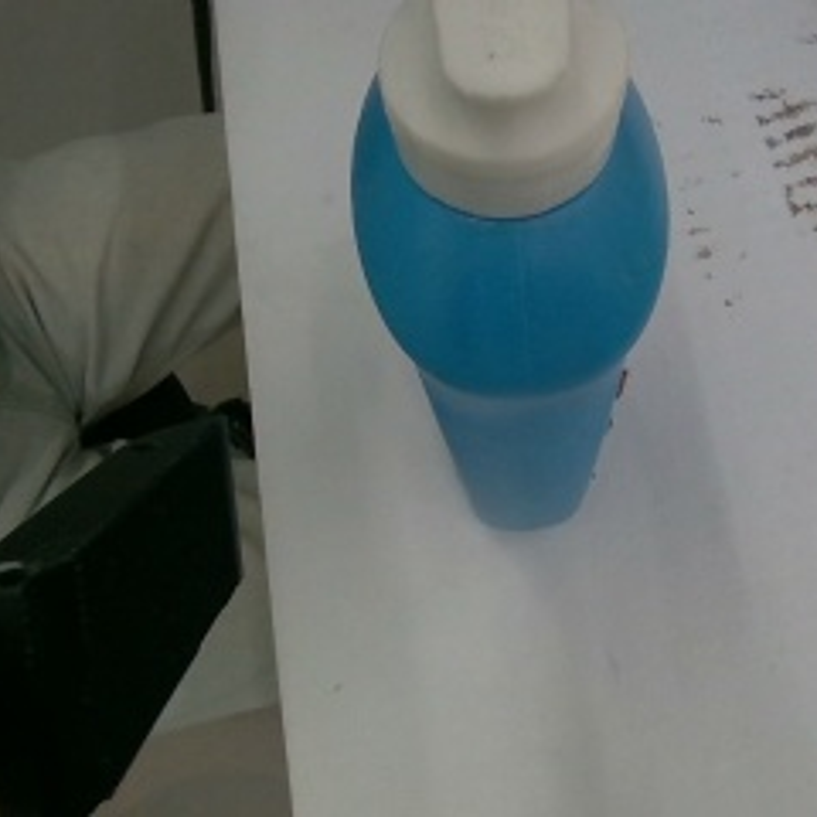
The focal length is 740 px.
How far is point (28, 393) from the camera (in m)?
0.440
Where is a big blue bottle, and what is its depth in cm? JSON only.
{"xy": [512, 199], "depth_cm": 9.8}
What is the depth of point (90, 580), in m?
0.066
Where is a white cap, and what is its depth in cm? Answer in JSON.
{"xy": [502, 69], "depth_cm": 8.1}
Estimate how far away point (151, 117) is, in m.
1.053
